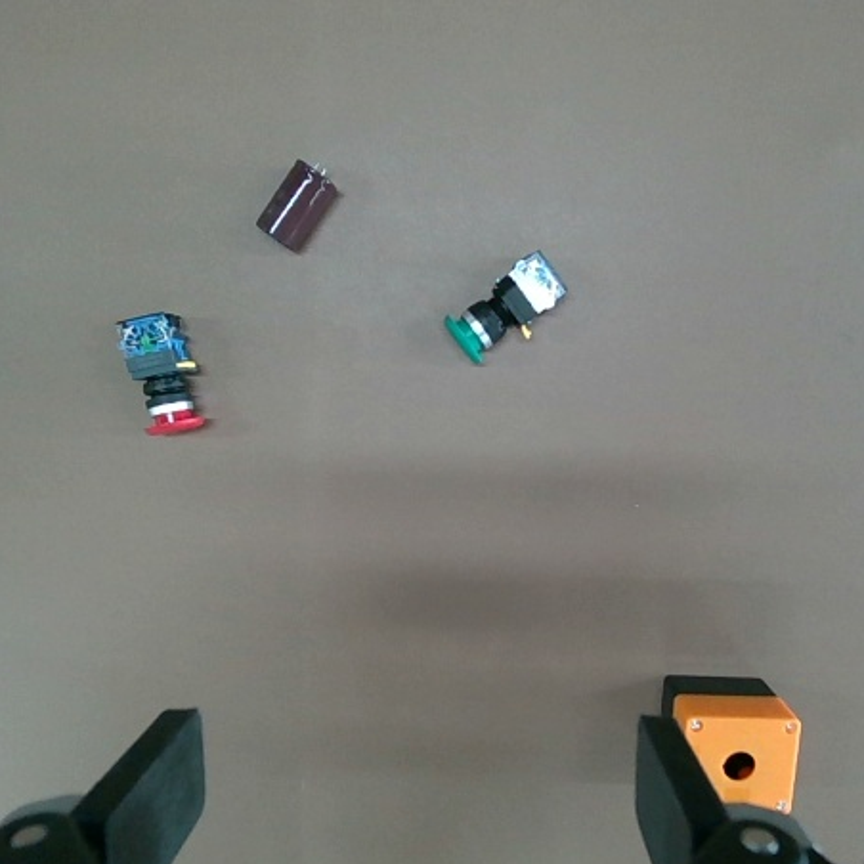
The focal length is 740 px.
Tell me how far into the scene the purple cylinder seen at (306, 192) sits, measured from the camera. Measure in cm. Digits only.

47.5

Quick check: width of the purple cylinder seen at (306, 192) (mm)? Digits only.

32

